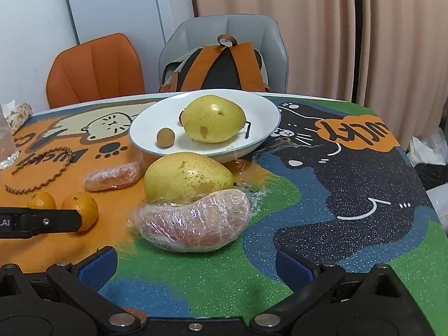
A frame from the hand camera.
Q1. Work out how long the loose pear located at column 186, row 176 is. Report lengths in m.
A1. 0.082m

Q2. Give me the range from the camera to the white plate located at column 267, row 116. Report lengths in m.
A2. 0.319m

